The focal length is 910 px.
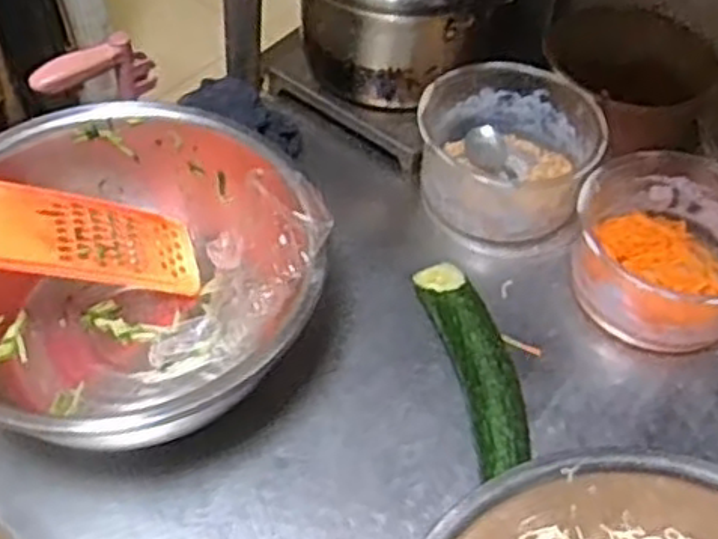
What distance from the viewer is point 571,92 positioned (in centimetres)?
91.6

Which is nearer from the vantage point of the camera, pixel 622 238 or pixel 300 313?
pixel 300 313

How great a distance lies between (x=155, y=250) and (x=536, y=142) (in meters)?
0.416

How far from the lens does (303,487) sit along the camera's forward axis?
0.719 m

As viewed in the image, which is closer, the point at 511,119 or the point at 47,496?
the point at 47,496

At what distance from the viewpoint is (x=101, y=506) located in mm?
709

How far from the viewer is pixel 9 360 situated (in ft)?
2.575

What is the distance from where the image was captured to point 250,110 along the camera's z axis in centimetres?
92.7

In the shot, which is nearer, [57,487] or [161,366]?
[57,487]

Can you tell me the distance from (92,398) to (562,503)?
0.397m

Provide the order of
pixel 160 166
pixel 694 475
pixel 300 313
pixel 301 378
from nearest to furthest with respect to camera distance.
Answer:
pixel 694 475, pixel 300 313, pixel 301 378, pixel 160 166

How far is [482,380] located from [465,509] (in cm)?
18.1

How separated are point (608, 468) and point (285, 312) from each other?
26.7cm

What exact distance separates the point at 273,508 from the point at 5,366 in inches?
10.53

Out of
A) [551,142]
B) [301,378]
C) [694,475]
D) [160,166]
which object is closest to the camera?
[694,475]

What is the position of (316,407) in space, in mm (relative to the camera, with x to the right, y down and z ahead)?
(-35, 116, 768)

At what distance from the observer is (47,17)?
180.7cm

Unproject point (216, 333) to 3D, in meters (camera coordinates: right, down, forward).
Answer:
(-0.126, 0.056, 0.806)

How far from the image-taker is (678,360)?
83.2 centimetres

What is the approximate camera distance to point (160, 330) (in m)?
0.810

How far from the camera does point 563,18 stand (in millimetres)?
1049

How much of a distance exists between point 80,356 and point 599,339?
467 mm

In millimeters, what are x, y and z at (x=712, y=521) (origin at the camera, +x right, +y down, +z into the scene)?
(244, 174, 633)
